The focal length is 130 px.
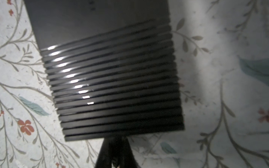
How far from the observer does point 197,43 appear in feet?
0.27

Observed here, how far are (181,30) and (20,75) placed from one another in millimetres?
122

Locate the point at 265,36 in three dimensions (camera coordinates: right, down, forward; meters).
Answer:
(0.072, -0.026, 0.080)

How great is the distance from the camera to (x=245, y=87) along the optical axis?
89mm

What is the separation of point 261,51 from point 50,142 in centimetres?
16.2

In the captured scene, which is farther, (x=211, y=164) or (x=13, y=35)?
(x=211, y=164)

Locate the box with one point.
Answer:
(108, 58)

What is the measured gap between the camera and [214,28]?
0.08 meters

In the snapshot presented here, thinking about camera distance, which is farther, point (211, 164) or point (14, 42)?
point (211, 164)

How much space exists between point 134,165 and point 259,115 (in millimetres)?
84

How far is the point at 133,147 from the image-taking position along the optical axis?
0.10m

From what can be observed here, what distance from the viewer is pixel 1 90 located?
93 mm

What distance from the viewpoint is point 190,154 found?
10.5 centimetres

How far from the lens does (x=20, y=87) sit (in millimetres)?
92

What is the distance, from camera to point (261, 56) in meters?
0.08

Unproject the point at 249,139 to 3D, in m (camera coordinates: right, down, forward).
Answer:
(0.074, 0.033, 0.100)

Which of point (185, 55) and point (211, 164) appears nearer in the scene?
point (185, 55)

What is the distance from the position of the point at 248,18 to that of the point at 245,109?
5.1 centimetres
